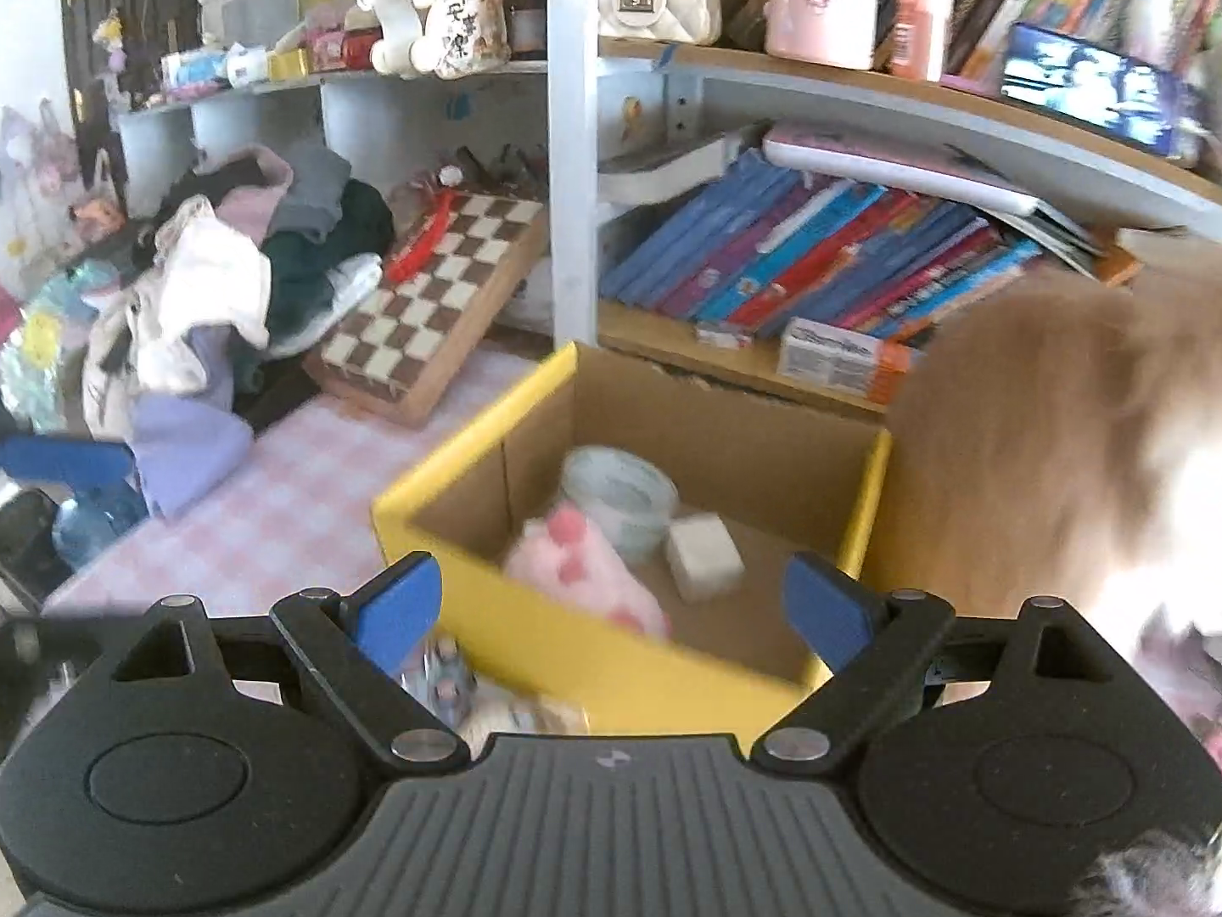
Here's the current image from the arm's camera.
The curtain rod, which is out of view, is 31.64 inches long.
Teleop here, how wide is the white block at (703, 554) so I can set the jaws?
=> 4.8 cm
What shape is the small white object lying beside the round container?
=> It is shaped like a cube.
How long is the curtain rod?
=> The curtain rod is 31.64 inches long.
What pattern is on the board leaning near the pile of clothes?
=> A brown and cream checkerboard
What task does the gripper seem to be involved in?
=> It seems to be picking up items from, or placing them into, an open box.
